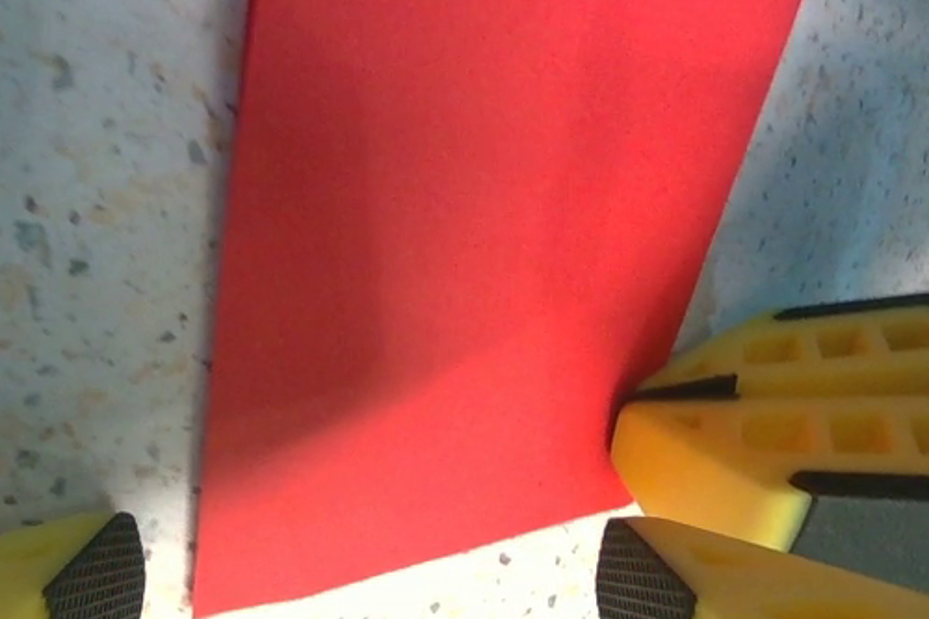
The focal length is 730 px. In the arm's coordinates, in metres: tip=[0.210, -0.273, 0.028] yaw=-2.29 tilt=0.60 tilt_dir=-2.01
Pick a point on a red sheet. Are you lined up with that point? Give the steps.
Red sheet: at (513, 49)
Where the gripper would land if lowered vertically: (299, 482)
Error right in the picture ≈ 0.036 m
Error up in the picture ≈ 0.062 m
Picture right, in the arm's axes = (cos(yaw), sin(yaw)) = (cos(-2.29), sin(-2.29)) = (-0.659, -0.752)
Picture up, in the arm's axes = (-sin(yaw), cos(yaw)) = (0.752, -0.659)
Move = error right × picture right + error up × picture up = 0.036 × (-0.659, -0.752) + 0.062 × (0.752, -0.659) = (0.023, -0.068) m
Goal = tip + move = (0.210, -0.273) + (0.023, -0.068) = (0.233, -0.341) m
Length of the move = √(0.023² + (-0.068)²) = 0.072 m
Lined up (within 0.02 m)? 0.072 ≥ 0.02, so no
